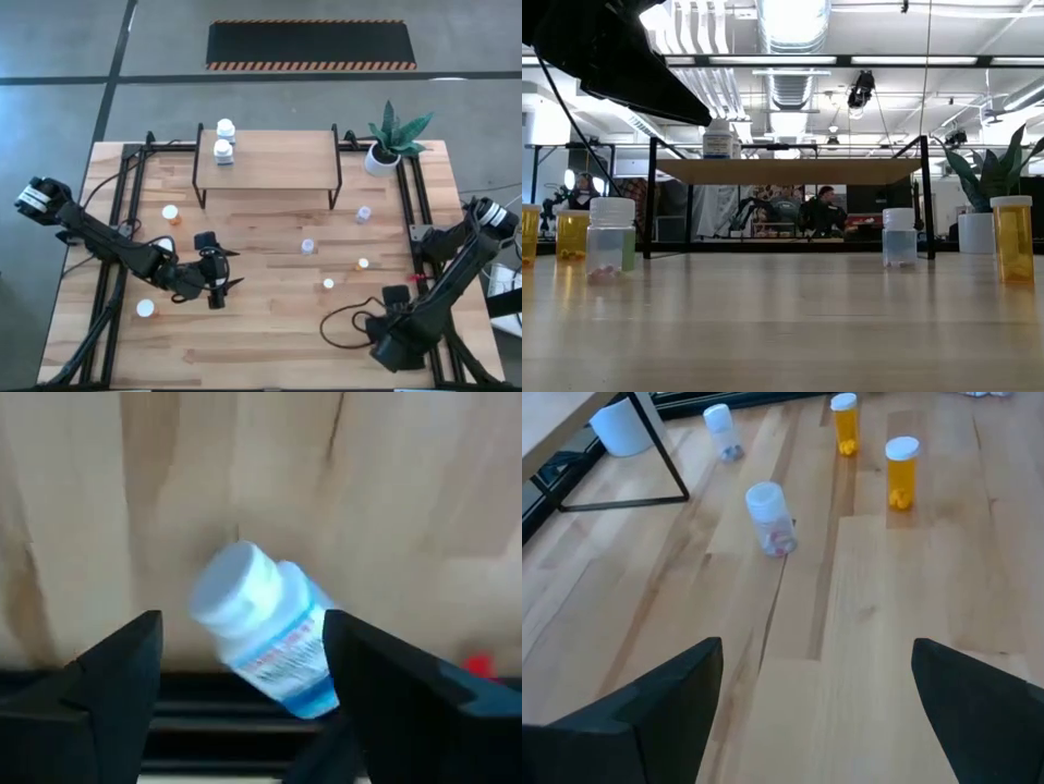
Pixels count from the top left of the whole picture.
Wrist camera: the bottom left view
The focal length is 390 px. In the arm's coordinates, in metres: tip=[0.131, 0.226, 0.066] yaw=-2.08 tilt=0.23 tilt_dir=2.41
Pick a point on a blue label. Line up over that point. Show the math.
Blue label: at (270, 643)
Going straight down, the gripper lands at: (250, 513)
Offset right in the image ≈ 0.009 m
Offset up in the image ≈ -0.036 m
Image right, in the arm's axes = (cos(yaw), sin(yaw)) = (cos(-2.08), sin(-2.08)) = (-0.487, -0.873)
Image up, in the arm's axes = (-sin(yaw), cos(yaw)) = (0.873, -0.487)
Move = offset right × image right + offset up × image up = 0.009 × (-0.487, -0.873) + (-0.036) × (0.873, -0.487) = (-0.036, 0.010) m
New position = tip + move = (0.131, 0.226) + (-0.036, 0.010) = (0.095, 0.236) m
Distance to move = √((-0.036)² + 0.010²) = 0.037 m
Lined up before moving (within 0.02 m)? 0.037 ≥ 0.02, so no
